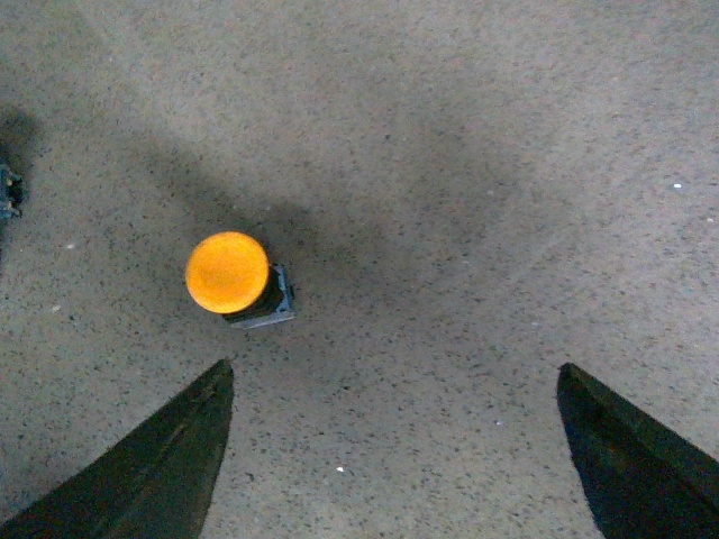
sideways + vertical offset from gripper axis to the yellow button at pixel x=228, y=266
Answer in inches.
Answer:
Go 2.6 in to the left and 1.0 in down.
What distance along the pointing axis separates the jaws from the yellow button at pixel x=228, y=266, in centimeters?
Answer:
9.4 cm.
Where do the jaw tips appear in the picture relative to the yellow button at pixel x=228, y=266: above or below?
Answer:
In the picture, the jaw tips are below the yellow button at pixel x=228, y=266.
